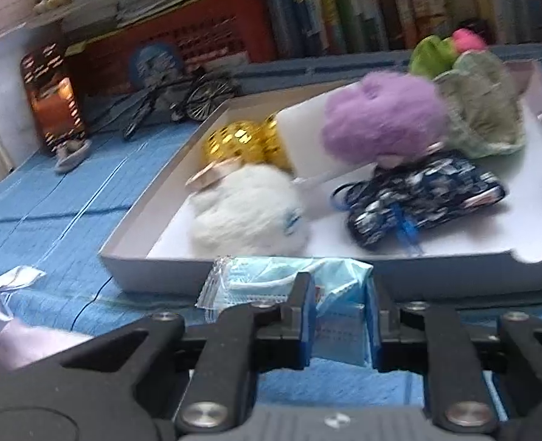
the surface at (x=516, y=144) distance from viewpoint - 0.274 m
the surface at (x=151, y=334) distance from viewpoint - 0.086 m
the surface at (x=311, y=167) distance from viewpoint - 0.296 m
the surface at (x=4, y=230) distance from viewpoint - 0.477 m
